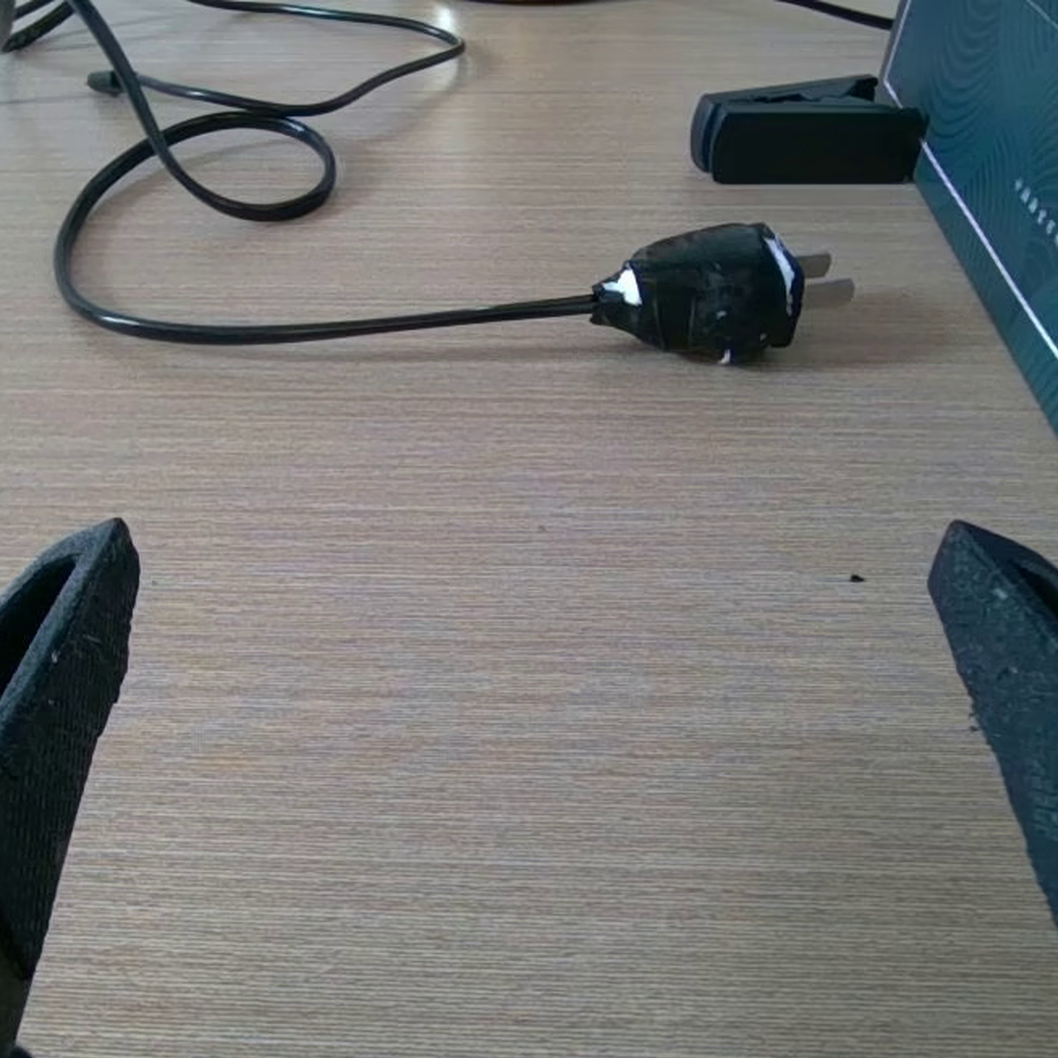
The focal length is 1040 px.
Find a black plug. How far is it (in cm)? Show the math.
Location: (704, 293)
Edge pixels: (596, 293), (851, 293)
Size in pixels = 851 - 596 = 255 px
Real size: about 5.9 cm
Distance from the camera = focal length * real size / size in pixels = 1040 * 5.9 / 255 = 24.1 cm
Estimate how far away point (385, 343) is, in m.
0.251
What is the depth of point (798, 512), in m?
0.203
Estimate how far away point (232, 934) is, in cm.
14.8
